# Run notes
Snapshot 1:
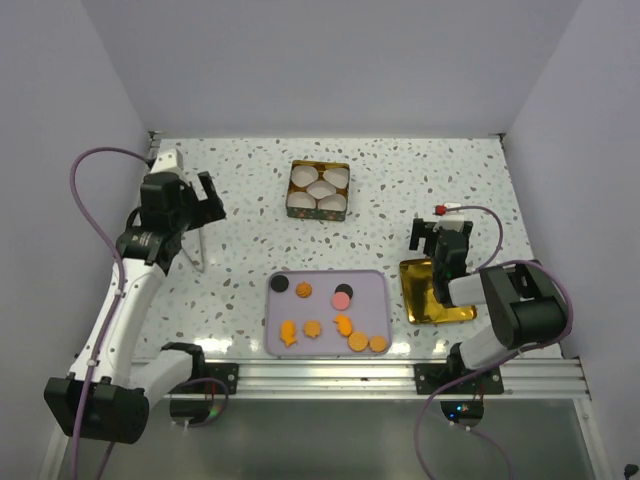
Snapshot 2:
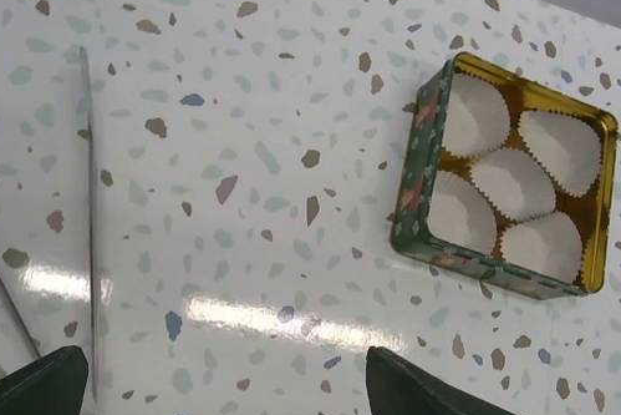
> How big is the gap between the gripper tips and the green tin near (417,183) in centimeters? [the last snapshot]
roughly 30.6 centimeters
